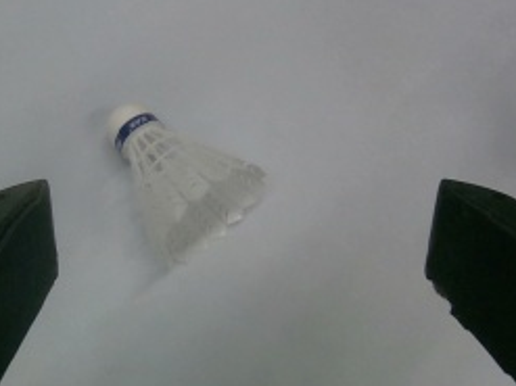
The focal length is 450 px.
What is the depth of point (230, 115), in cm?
26.3
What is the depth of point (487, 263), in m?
0.079
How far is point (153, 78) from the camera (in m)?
0.259
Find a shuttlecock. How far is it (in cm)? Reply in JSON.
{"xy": [189, 184], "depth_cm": 18.5}
